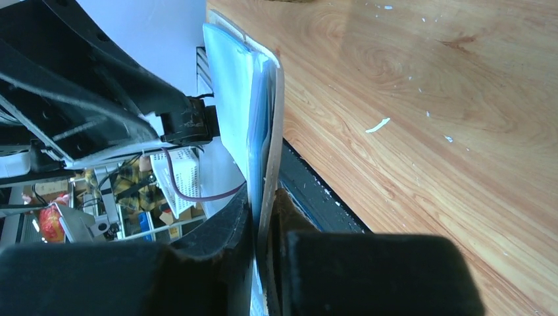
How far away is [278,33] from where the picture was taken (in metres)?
0.409

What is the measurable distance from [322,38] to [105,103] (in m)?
0.243

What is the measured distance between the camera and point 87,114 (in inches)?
7.36

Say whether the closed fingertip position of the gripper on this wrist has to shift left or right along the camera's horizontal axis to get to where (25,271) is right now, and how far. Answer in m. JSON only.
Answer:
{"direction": "left", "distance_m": 0.022}

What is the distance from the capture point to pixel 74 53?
20.8 centimetres

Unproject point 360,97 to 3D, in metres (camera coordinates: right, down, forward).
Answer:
(0.088, -0.061, 0.294)

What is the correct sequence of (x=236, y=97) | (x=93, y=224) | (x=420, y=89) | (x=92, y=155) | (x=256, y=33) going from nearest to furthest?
(x=236, y=97), (x=92, y=155), (x=420, y=89), (x=256, y=33), (x=93, y=224)

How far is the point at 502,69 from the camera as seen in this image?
0.183m

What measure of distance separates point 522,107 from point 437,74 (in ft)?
0.201

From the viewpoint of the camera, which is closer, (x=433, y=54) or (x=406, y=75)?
(x=433, y=54)

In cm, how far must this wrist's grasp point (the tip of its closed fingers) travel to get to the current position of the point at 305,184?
27.4

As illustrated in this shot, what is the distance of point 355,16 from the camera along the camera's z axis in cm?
28.0

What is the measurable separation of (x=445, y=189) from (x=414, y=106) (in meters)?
0.074

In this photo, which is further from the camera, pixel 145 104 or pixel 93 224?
pixel 93 224

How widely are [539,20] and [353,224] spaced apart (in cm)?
24.9

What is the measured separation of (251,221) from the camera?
0.345ft

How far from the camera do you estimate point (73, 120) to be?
0.194 metres

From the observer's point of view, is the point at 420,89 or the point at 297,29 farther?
the point at 297,29

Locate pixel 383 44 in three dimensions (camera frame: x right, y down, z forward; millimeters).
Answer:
(99, -103, 258)

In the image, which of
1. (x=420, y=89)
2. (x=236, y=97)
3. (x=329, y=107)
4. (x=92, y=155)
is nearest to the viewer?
(x=236, y=97)

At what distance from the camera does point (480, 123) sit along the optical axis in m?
0.200

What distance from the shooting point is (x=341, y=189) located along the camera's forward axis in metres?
0.349

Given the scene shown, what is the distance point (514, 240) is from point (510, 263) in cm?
1.9

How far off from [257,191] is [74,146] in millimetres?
171

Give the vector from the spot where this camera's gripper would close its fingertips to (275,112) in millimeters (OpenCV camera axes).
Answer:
(6, -35, -40)

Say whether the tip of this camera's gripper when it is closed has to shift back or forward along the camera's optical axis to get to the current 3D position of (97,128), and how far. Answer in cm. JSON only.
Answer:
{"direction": "forward", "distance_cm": 4.4}

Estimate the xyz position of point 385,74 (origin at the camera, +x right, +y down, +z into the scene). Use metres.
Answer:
(0.102, -0.076, 0.262)
